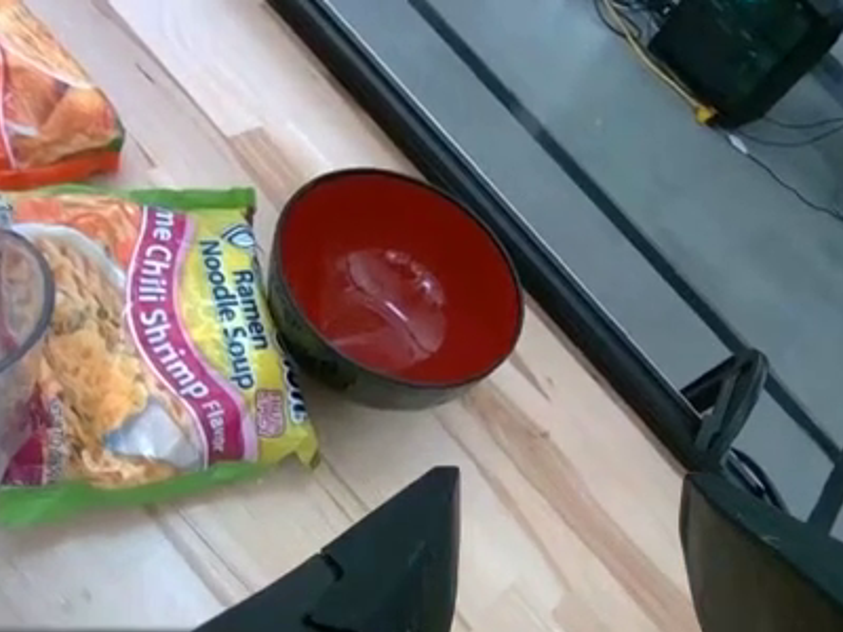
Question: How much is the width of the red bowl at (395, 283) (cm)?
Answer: 11.2 centimeters.

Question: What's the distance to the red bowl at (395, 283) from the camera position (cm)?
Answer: 33.1 centimeters.

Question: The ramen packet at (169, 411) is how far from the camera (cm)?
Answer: 25.4 centimeters.

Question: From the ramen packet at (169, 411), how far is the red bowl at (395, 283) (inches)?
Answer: 4.7 inches.

